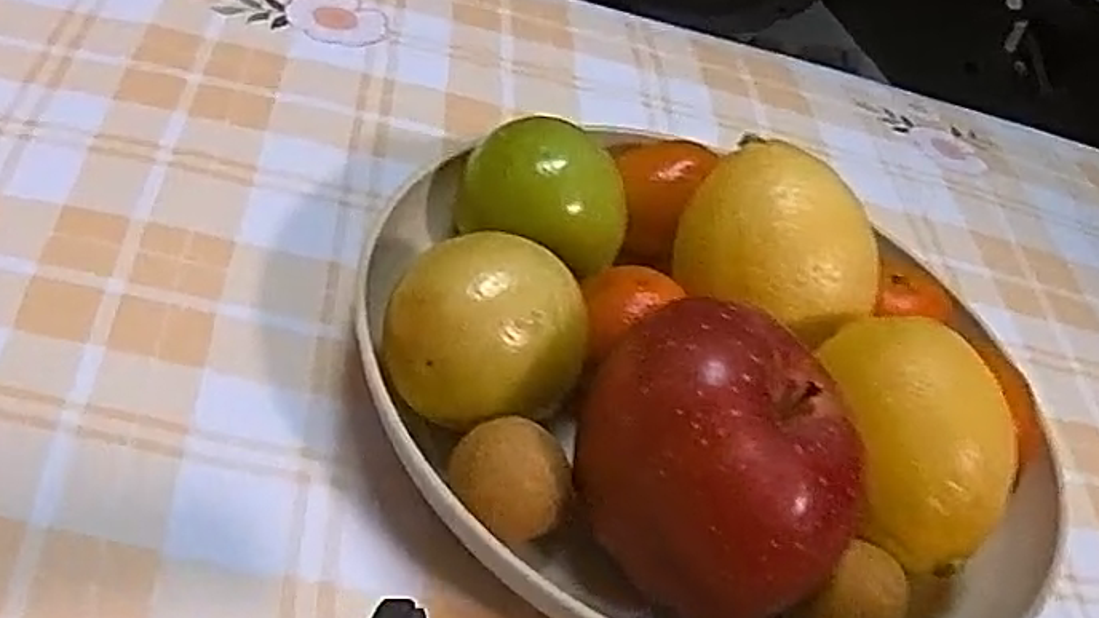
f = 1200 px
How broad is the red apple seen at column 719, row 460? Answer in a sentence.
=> The breadth of the red apple seen at column 719, row 460 is about 6cm.
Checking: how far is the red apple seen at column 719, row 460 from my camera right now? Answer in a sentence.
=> The red apple seen at column 719, row 460 lies at roughly 23cm from the camera.
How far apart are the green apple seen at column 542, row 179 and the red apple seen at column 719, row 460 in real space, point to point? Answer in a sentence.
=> From the green apple seen at column 542, row 179 to the red apple seen at column 719, row 460 it is 10cm.
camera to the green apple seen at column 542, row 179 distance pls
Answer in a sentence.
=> Measured from the camera, the green apple seen at column 542, row 179 is 30cm away.
